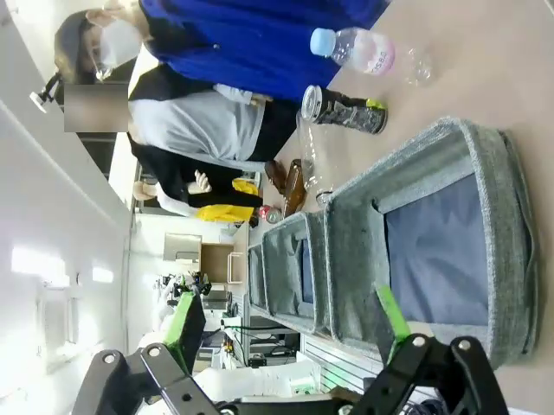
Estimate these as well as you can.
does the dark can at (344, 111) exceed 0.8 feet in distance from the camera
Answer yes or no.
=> yes
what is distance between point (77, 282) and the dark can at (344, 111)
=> about 11.8 feet
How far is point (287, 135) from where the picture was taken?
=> about 4.3 feet
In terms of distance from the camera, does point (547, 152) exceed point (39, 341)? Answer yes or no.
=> no
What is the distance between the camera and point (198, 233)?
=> about 19.3 feet
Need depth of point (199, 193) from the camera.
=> about 4.4 feet
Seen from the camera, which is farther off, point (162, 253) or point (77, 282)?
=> point (162, 253)
